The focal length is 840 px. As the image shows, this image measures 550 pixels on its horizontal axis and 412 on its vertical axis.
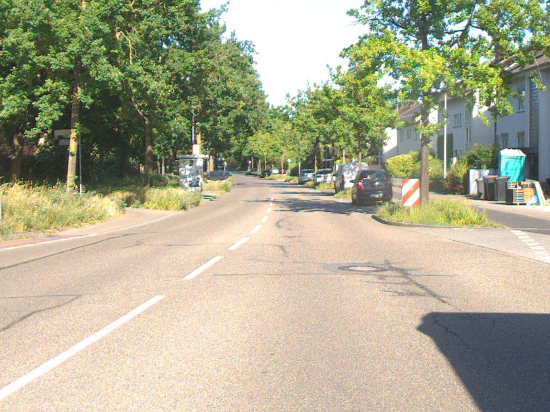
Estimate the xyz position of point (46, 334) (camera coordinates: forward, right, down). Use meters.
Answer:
(8.16, -2.17, 1.16)

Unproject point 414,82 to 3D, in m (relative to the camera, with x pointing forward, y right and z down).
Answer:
(24.12, 4.02, -3.40)

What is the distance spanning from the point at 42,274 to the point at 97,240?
6.75 m

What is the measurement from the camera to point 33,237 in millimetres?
21726

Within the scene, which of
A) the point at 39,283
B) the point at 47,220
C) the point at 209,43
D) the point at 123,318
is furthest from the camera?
the point at 209,43

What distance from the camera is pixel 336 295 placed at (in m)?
10.5

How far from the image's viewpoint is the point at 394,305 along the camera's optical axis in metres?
9.70

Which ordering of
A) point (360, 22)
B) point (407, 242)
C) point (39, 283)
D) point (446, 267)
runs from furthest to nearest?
point (360, 22)
point (407, 242)
point (446, 267)
point (39, 283)

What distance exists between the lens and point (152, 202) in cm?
3411

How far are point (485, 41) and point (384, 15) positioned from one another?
322cm

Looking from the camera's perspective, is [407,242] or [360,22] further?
[360,22]

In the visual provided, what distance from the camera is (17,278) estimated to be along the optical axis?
12.6m

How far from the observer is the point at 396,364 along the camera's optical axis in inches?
269

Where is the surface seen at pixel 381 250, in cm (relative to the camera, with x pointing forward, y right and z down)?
(1619, 205, 80)

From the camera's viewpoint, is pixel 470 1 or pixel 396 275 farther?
pixel 470 1

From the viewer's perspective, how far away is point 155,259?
577 inches

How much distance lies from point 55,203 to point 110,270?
1361 cm

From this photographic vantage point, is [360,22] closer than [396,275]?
No

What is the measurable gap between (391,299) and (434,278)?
215 centimetres

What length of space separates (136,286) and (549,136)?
40.1m

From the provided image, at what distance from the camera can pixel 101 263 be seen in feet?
46.5

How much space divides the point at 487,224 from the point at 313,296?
43.7ft

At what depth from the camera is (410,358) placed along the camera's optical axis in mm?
7054
